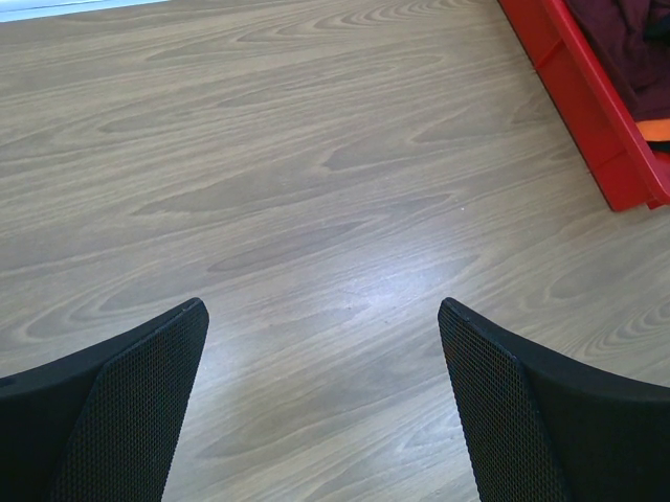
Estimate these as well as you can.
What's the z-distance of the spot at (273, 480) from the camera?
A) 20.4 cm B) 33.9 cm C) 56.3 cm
B
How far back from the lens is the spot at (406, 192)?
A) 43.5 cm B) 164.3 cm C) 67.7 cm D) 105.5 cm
A
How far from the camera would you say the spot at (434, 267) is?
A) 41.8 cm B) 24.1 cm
A
